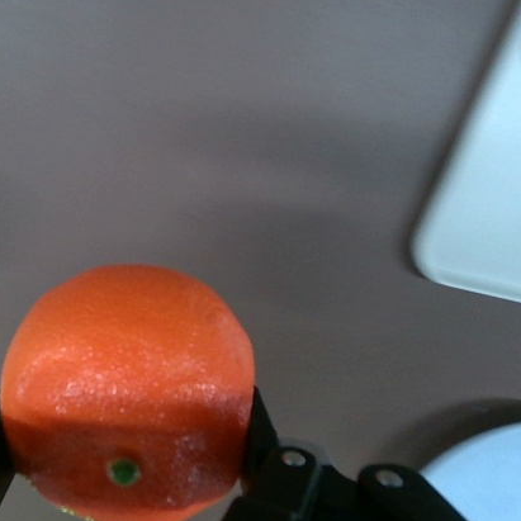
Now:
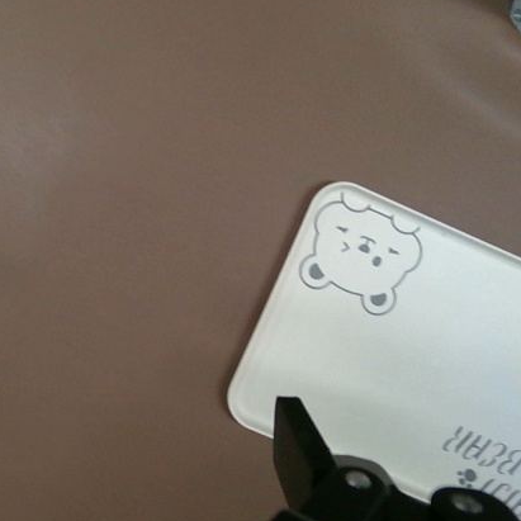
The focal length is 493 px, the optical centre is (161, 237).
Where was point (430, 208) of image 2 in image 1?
out of view
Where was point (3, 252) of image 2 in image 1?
[68, 93]
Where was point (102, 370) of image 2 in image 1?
[241, 240]
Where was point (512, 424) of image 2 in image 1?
out of view
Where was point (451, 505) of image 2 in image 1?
on the gripper
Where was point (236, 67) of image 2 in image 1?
out of view
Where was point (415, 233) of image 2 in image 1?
out of view
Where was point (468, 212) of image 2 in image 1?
out of view
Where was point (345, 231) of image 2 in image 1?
out of view
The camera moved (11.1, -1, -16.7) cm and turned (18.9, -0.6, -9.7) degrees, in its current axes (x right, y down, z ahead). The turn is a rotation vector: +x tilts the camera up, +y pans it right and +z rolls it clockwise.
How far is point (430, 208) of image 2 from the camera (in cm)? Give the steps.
Match in image 1: out of view, so can't triangulate
Estimated depth ≈ 50.1 cm
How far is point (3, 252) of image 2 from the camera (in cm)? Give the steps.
Match in image 1: (68, 93)
Lens distortion: small
Corrected for the turn = (68, 93) rotated by (-18.9, 0.6, 9.7) degrees = (88, 246)
Disparity in x = 88 - 3 = 85 px
Pixels from centre = 88 - 161 = -73 px
Depth = (focal length · move right - pixels from centre · move ahead) / disparity = (493 · 11.1 - (-73) · (-16.7)) / 85 = (5472.3 - 1219.1) / 85 = 4253.2 / 85 = 50.0 cm
